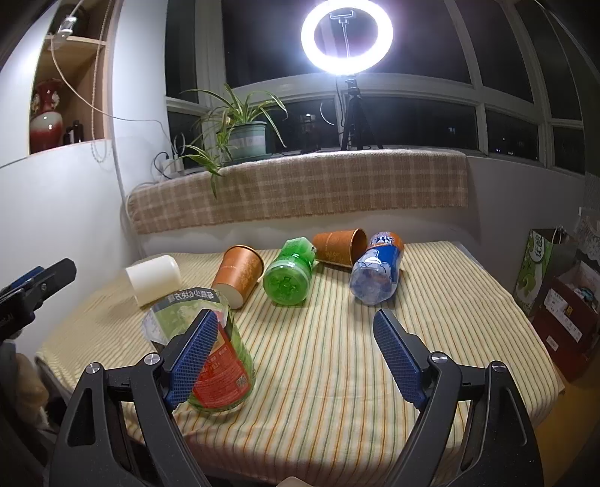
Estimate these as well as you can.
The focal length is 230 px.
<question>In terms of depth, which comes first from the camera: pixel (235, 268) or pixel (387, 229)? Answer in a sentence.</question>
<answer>Pixel (235, 268) is in front.</answer>
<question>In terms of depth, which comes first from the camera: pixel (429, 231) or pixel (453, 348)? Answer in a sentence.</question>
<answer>Pixel (453, 348) is in front.</answer>
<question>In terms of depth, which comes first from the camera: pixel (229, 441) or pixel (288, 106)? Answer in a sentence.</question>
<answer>Pixel (229, 441) is in front.</answer>
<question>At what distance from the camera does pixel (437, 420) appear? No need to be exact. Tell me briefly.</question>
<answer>About 4 cm.</answer>
